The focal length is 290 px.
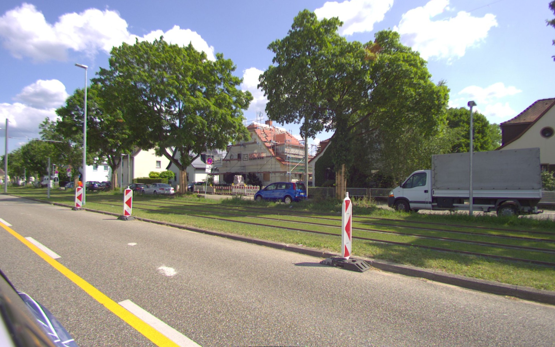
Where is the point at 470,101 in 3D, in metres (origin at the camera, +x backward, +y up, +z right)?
(-11.55, 2.76, 7.88)

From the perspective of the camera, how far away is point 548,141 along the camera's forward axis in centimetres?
2082

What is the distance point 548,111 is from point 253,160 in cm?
2926

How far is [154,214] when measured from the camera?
1283 centimetres

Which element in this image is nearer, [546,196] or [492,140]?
[546,196]

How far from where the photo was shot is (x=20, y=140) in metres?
41.4

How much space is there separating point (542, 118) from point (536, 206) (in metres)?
14.6

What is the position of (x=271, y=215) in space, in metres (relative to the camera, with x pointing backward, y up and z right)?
(-13.34, -1.94, -0.08)

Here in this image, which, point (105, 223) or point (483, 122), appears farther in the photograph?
point (483, 122)

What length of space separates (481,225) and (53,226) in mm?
14324

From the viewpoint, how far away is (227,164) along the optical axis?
145 ft

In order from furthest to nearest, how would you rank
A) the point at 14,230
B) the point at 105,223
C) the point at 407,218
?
the point at 407,218
the point at 105,223
the point at 14,230

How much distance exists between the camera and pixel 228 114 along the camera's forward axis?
25.6 metres

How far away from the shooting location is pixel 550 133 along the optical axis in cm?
2343

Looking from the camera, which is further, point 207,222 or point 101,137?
point 101,137

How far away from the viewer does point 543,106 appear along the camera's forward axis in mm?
23616

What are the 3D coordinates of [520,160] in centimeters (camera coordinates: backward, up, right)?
(-1128, 46, 968)

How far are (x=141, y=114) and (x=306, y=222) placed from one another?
63.7 ft

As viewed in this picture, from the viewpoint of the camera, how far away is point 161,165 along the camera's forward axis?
213 feet

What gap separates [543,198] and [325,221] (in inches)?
320

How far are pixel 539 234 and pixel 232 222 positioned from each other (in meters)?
9.72

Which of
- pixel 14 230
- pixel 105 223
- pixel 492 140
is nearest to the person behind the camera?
pixel 14 230

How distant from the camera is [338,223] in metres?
10.6
